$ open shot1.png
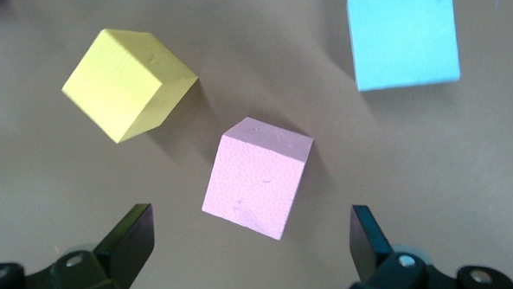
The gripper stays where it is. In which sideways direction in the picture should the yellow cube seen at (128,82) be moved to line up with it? right
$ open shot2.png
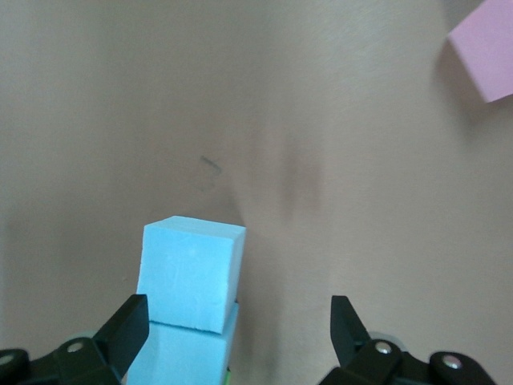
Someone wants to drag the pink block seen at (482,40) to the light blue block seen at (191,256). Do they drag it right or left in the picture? left
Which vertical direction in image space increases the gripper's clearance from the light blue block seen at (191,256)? down
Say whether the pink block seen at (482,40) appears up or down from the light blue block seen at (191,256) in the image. up
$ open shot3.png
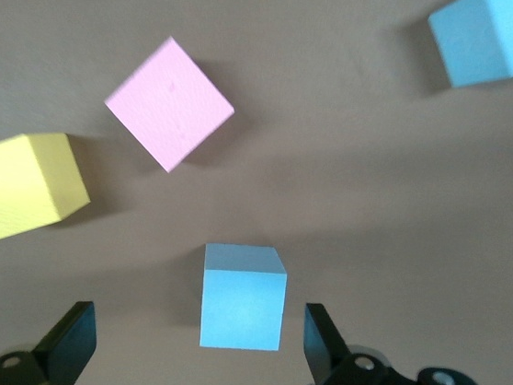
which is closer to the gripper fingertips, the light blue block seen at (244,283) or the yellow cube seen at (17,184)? light blue block
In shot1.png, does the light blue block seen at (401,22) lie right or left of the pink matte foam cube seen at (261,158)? right
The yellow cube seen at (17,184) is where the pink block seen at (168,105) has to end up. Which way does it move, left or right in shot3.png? left
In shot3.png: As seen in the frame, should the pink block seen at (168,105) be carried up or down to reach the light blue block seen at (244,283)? down
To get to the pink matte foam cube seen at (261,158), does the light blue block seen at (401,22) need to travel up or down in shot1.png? down
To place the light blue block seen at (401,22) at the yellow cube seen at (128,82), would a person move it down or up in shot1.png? down
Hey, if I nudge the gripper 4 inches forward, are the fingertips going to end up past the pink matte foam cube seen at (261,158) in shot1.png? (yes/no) Yes
